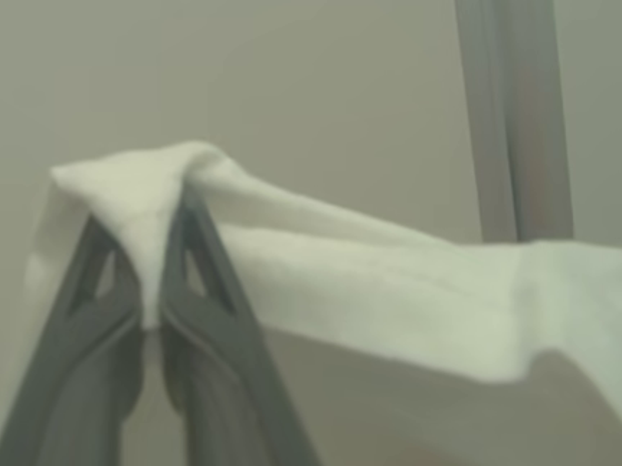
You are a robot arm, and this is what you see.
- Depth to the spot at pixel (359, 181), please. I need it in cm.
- Looks like 49.9cm.
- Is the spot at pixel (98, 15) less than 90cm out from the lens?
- Yes.
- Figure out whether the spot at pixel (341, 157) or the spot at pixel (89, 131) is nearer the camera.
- I'd say the spot at pixel (89, 131).
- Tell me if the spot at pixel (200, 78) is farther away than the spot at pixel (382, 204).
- No.
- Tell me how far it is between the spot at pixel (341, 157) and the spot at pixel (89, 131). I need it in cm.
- That's roughly 17.2cm.
